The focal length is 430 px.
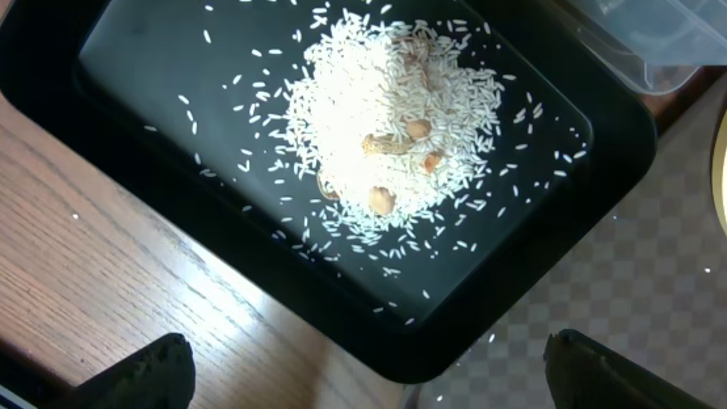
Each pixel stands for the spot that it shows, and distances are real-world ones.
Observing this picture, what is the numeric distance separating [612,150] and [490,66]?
79 mm

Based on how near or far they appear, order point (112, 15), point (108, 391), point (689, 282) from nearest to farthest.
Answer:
point (108, 391) → point (112, 15) → point (689, 282)

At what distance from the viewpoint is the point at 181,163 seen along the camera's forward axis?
242mm

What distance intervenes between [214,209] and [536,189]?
183 mm

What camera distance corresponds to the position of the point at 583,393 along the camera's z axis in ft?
0.26

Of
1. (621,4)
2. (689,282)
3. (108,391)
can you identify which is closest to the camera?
(108,391)

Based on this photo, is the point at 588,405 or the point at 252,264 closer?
the point at 588,405

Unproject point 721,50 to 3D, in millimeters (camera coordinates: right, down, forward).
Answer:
(140, -60, 164)

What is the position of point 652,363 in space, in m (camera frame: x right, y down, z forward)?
(0.185, 0.102, 0.268)

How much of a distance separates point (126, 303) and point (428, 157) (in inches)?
8.23

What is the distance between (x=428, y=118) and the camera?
227 millimetres

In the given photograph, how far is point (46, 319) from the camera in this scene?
27.4 centimetres

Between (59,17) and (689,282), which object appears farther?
(689,282)

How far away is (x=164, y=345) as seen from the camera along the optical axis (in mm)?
87

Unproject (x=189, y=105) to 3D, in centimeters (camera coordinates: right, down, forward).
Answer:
(-9.5, -5.4, 23.4)

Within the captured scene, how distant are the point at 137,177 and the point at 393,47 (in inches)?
5.81

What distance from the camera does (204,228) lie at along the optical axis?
0.22 meters

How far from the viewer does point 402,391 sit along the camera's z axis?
0.917 ft

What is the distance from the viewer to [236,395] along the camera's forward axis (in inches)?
11.28

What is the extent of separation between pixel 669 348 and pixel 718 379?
42 mm

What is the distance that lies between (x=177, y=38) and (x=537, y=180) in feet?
0.69

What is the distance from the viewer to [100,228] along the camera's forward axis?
0.843ft
